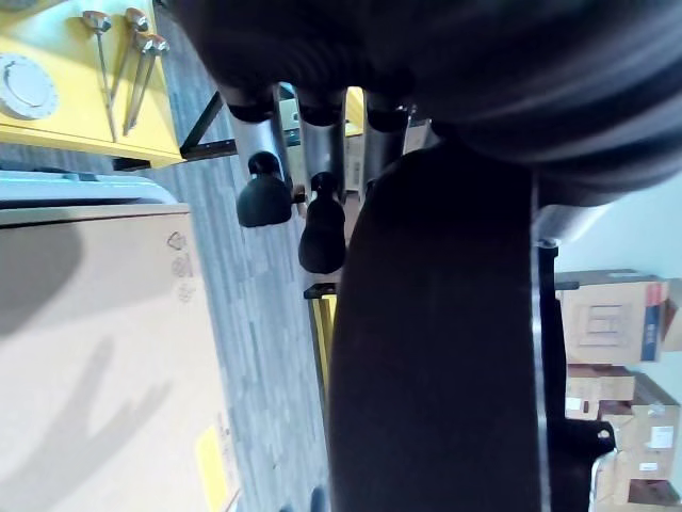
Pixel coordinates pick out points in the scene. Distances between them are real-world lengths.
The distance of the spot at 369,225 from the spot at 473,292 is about 1 inch.
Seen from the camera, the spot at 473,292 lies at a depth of 3 inches.
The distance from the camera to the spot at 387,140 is 4 inches.
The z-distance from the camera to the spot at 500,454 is 3 inches.
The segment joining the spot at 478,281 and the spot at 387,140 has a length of 2 inches.
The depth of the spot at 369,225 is 3 inches.
